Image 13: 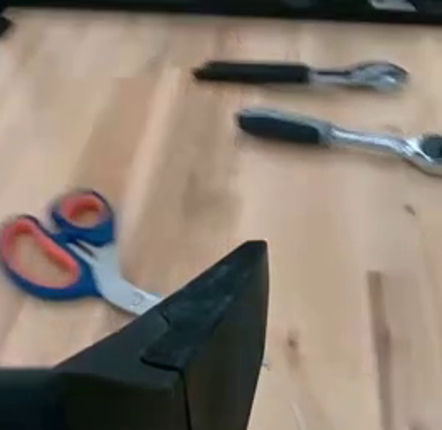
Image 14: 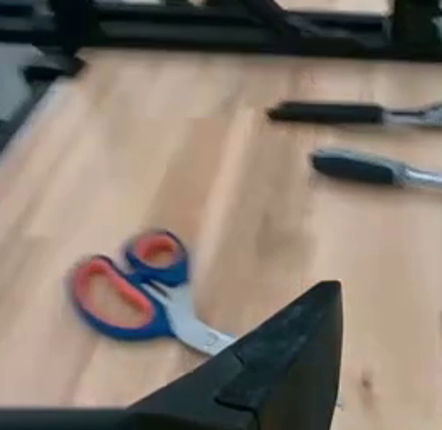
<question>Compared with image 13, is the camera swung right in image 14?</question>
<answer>no</answer>
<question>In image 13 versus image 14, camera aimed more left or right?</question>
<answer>right</answer>
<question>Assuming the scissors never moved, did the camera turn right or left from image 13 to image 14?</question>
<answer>left</answer>
